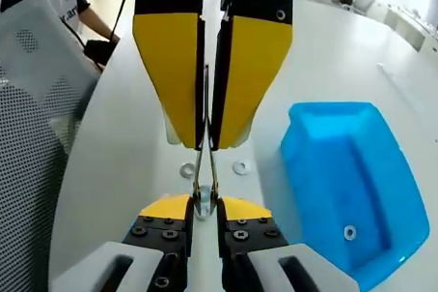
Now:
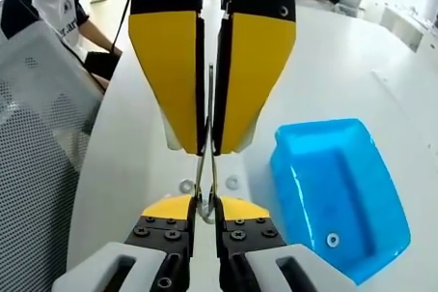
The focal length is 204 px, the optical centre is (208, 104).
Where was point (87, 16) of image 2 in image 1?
[88, 4]
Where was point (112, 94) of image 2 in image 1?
[109, 77]
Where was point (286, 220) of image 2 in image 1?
[299, 210]
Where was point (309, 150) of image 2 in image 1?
[322, 135]
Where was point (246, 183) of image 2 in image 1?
[255, 168]
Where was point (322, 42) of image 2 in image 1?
[328, 33]
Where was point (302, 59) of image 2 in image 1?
[309, 47]
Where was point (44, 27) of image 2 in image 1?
[41, 0]
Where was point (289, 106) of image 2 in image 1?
[299, 91]
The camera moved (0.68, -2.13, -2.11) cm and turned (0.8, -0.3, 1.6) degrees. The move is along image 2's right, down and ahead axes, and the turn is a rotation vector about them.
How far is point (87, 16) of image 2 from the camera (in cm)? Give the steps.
Same point in image 1: (88, 4)
Lens distortion: too large to triangulate
Depth ≈ 70.2 cm
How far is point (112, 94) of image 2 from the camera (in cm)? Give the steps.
Same point in image 1: (109, 77)
Lens distortion: too large to triangulate
Depth ≈ 29.2 cm
